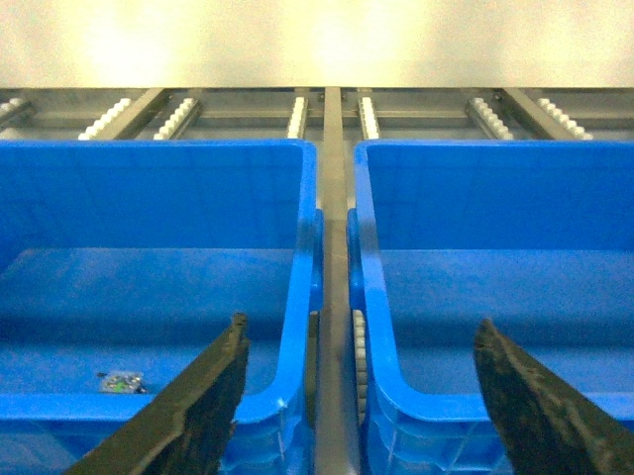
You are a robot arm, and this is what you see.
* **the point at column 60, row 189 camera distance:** 18.9 in.
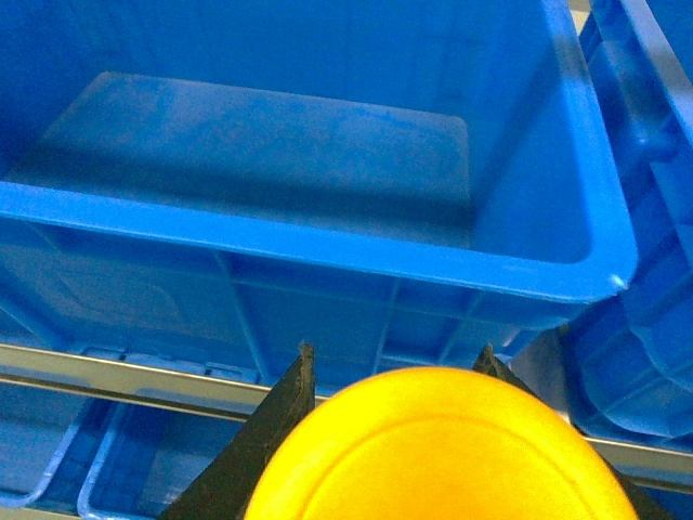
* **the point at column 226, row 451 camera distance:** 2.7 in.
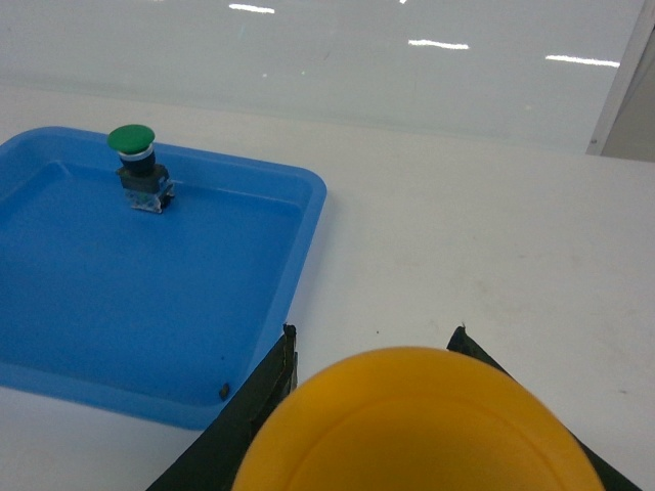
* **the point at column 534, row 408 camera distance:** 2.9 in.
